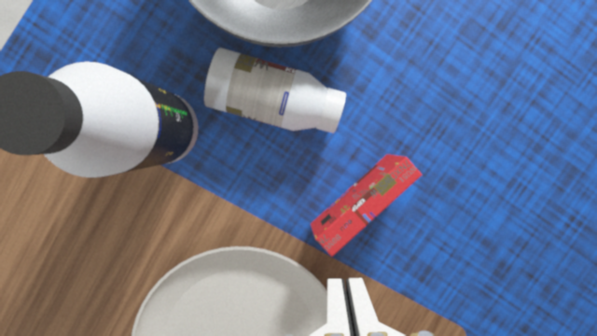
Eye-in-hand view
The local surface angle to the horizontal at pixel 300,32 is 49°.
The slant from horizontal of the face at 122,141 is 66°.
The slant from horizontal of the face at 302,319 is 0°.
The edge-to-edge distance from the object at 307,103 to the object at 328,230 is 4.2 centimeters.
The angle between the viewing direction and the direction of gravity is 5°.
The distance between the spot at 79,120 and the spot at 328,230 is 16.3 centimeters.
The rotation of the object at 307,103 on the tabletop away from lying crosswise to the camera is 15°.
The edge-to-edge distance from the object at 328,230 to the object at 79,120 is 10.9 centimeters.
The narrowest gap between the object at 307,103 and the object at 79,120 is 1.3 centimeters.
